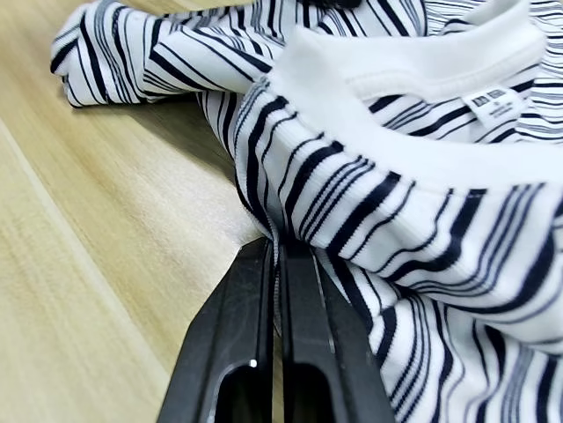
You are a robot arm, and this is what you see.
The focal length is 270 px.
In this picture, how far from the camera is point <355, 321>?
roughly 6.1 cm
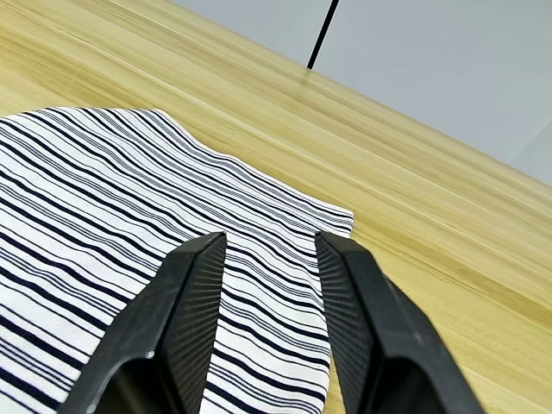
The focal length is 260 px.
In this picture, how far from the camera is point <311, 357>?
roughly 16.5 cm
